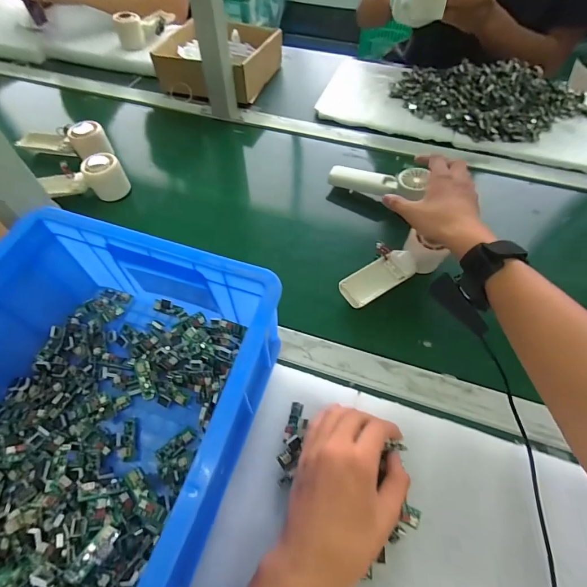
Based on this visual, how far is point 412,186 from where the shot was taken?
51.4cm

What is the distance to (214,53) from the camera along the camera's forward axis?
1.977 ft

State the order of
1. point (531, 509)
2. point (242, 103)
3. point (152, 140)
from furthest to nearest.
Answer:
1. point (152, 140)
2. point (242, 103)
3. point (531, 509)

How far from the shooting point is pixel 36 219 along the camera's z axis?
33.1 centimetres

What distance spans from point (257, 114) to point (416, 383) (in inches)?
23.38

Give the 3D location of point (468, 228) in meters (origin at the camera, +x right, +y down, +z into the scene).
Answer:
(0.177, -0.066, 0.351)

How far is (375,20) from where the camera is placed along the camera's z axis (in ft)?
2.84

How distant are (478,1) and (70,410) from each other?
875 millimetres

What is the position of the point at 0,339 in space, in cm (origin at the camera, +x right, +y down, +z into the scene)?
(-28.4, 4.5, 33.8)

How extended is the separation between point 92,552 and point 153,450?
8.5cm

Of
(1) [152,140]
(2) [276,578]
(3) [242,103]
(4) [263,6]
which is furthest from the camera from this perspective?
(4) [263,6]

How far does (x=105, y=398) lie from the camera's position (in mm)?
346

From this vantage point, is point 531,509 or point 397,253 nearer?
point 531,509

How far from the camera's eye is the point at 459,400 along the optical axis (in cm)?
39.7

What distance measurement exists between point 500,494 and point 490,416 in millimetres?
75

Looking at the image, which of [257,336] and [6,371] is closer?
[257,336]

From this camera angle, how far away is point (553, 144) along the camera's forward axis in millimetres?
633

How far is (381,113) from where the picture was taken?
27.73 inches

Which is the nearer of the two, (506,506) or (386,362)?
(506,506)

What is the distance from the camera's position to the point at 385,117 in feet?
2.29

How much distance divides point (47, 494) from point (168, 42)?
0.82 metres

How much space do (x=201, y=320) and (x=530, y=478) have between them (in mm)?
355

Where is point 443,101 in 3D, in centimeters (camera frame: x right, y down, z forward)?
(29.1, -37.2, 67.5)
